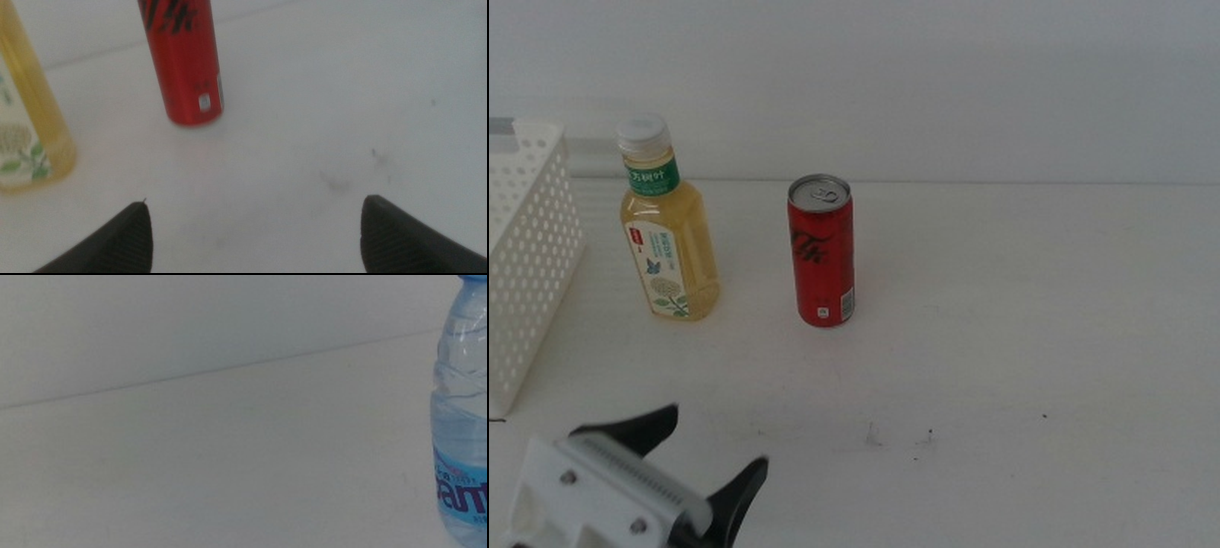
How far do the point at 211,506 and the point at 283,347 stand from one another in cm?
23.1

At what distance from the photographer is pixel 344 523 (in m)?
0.400

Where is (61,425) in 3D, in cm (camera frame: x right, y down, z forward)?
(-16.6, 1.3, 59.7)

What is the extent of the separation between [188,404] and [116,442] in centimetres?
7.5

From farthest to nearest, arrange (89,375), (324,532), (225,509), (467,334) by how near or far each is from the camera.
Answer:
(89,375) → (225,509) → (324,532) → (467,334)

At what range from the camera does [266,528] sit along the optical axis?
41.0cm

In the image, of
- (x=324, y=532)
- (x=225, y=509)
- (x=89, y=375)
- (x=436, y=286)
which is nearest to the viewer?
(x=324, y=532)

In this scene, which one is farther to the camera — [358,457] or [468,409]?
[358,457]

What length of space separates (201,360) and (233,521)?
245 mm

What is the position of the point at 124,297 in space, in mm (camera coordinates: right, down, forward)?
(-109, -104, 602)

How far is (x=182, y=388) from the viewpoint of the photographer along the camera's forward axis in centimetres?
61.9

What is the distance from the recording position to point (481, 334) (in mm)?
293

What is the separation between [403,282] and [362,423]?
6.46 inches

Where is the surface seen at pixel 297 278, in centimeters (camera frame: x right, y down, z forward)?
(4.8, -11.9, 59.3)

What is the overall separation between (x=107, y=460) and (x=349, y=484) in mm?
201

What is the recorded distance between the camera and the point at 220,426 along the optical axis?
53.8 cm

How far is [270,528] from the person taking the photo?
40.9 centimetres

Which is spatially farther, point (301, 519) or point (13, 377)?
point (13, 377)

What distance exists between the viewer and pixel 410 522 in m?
0.391

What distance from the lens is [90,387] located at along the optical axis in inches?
25.52

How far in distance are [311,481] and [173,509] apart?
96 mm

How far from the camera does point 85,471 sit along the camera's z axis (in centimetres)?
51.5

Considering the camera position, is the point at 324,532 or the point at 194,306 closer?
the point at 324,532
